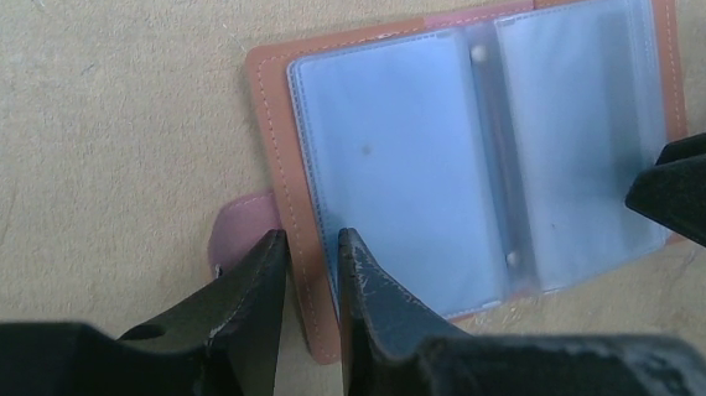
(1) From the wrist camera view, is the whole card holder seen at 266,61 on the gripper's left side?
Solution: Yes
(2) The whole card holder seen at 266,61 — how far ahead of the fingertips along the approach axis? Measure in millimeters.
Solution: Roughly 37 mm.
